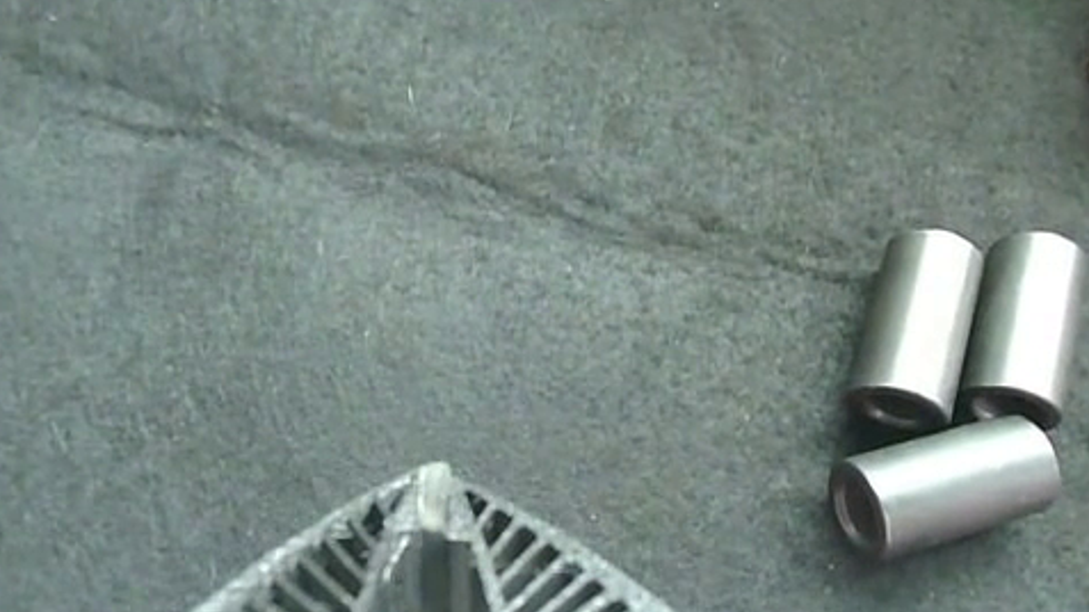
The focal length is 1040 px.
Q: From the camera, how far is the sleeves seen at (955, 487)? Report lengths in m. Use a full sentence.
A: Relative to the camera, the sleeves seen at (955, 487) sits at a depth of 0.171 meters.
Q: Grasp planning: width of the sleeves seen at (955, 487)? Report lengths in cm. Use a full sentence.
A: The width across the sleeves seen at (955, 487) works out to 1.8 centimeters.
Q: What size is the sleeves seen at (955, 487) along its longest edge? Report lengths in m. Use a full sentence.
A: The physical length of the sleeves seen at (955, 487) comes to roughly 0.038 meters.
